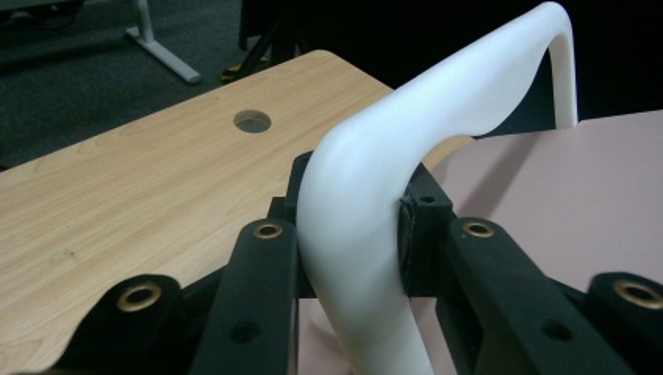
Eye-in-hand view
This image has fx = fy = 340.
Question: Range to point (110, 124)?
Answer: Approximately 1.272 m

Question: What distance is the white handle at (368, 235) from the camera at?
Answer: Approximately 0.087 m

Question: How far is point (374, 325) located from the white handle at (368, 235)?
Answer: Approximately 0.029 m

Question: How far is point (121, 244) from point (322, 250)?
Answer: Approximately 0.298 m

